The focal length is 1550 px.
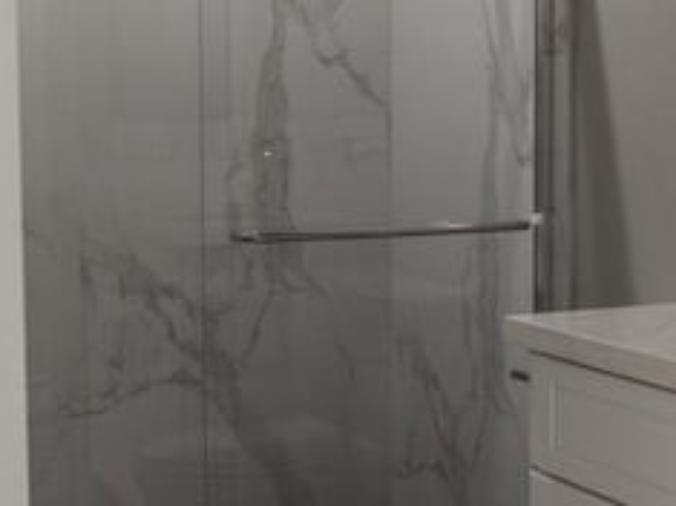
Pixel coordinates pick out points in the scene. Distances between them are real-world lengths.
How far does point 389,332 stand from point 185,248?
46 cm

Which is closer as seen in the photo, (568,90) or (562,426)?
(562,426)

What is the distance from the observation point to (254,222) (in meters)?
2.93

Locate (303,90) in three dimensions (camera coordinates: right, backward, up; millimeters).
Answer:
(-65, -2950, 309)

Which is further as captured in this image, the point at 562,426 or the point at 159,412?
the point at 159,412

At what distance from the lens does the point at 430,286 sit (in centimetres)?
308

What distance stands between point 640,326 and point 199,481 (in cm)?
126

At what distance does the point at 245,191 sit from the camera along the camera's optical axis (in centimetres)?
293

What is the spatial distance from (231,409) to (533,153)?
0.77 metres

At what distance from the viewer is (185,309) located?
9.65ft

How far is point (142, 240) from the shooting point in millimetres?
2883

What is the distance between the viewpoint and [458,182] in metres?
3.06

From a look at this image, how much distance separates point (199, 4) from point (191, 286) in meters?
0.52

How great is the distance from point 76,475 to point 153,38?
82 cm

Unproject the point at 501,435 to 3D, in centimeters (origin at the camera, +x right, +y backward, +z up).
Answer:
(33, -308, -36)

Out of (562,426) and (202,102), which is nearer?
(562,426)

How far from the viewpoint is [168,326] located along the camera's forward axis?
9.65ft

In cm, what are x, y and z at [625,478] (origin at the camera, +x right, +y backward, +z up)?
(35, -186, -27)

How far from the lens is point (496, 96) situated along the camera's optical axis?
3.03m

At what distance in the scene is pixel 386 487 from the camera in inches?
125

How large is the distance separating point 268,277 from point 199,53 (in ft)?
1.46
